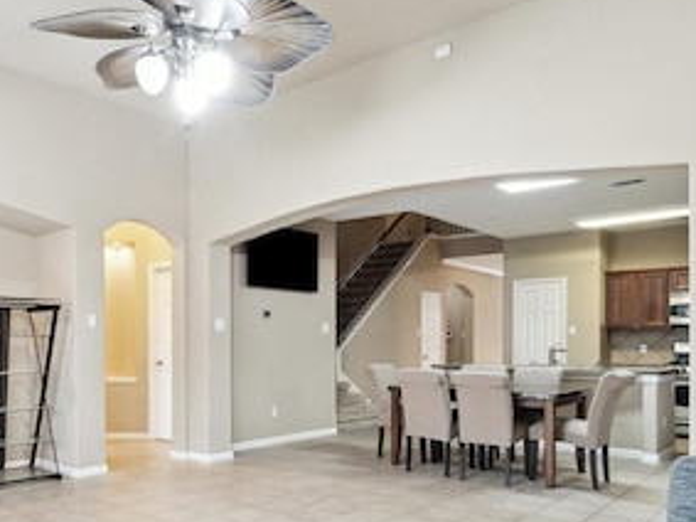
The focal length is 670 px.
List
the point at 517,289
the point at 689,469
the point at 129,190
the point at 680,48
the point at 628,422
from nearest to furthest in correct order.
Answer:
the point at 689,469, the point at 680,48, the point at 129,190, the point at 628,422, the point at 517,289

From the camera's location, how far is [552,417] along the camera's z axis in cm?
567

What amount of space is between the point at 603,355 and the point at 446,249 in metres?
3.32

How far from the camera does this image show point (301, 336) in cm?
803

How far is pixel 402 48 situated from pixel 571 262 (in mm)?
4910

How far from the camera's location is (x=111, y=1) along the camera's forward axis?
4561 millimetres

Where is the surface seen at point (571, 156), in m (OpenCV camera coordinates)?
(1.37, -0.62, 4.61)

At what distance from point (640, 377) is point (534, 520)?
3.07 meters

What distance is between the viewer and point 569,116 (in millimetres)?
4675

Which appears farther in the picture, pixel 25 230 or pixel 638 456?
pixel 638 456

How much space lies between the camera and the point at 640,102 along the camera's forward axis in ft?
14.7

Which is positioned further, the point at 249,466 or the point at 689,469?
the point at 249,466

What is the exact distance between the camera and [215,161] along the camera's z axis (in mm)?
6595

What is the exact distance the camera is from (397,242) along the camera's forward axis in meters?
11.3

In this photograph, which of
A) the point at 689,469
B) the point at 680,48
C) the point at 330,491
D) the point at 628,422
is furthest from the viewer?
the point at 628,422

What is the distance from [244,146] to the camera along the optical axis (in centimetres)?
642

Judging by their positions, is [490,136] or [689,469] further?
[490,136]

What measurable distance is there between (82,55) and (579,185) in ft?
14.9

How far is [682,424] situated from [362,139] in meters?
5.28

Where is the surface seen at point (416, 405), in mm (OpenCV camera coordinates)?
(591, 1330, 6074)

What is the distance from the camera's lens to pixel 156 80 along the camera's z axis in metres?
3.13

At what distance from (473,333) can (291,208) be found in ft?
28.7

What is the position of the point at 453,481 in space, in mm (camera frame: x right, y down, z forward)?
(880, 1911, 5705)
